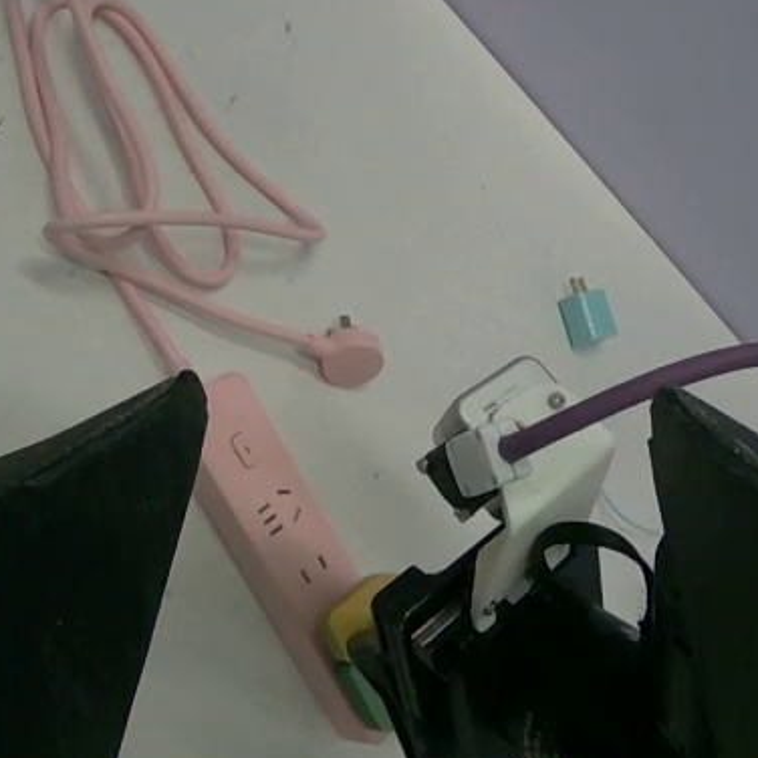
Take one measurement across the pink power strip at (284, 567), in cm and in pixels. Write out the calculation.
True span ≈ 5.0 cm
Endpoints: (250, 588), (337, 537)
Apparent span = sqrt((337 - 250)^2 + (588 - 537)^2) = 101 px
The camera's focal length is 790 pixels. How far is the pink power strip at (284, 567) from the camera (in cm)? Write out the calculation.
Depth = focal length * true span / apparent span = 790 * 5.0 / 101 = 39.1 cm
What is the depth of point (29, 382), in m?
0.36
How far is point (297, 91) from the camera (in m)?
0.53
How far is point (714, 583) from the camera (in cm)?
11.2
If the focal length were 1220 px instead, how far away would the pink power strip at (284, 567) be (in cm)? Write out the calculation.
Depth = focal length * true span / apparent span = 1220 * 5.0 / 101 = 60.4 cm
